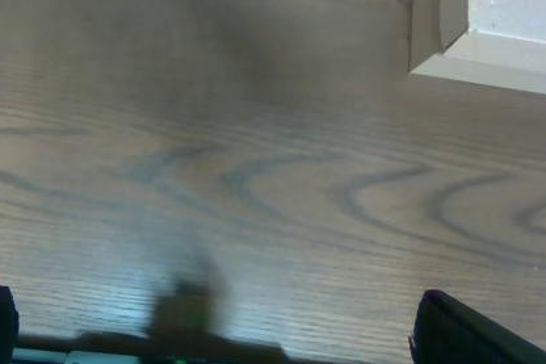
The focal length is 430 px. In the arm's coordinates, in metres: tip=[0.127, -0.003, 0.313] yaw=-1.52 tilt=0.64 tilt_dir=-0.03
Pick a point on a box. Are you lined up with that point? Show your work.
Box: pixel (520, 13)
Where the gripper would land if lowered straight down: (190, 257)
Offset right in the picture ≈ 0.278 m
Offset up in the picture ≈ 0.207 m
Picture right, in the arm's axes = (cos(yaw), sin(yaw)) = (cos(-1.52), sin(-1.52)) = (0.051, -0.999)
Picture up, in the arm's axes = (-sin(yaw), cos(yaw)) = (0.999, 0.051)
Move = offset right · picture right + offset up · picture up = 0.278 · (0.051, -0.999) + 0.207 · (0.999, 0.051) = (0.221, -0.267) m
Goal = tip + move = (0.127, -0.003) + (0.221, -0.267) = (0.348, -0.270) m
Length of the move = √(0.221² + (-0.267)²) = 0.347 m
Lined up (within 0.02 m)? 0.347 ≥ 0.02, so no
